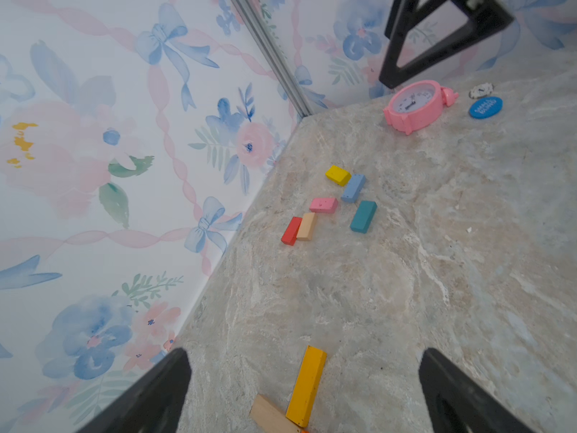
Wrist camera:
Which is the more faraway one, the surface at column 269, row 295 or the surface at column 307, row 336? Reply in plain English.

the surface at column 269, row 295

how about the surface at column 450, row 306, is it farther than 40 cm from the camera
(yes/no)

No.

Tell me how far into the scene the surface at column 520, row 195 sits, measured from the camera. Reply in plain English.

About 31.6 cm.

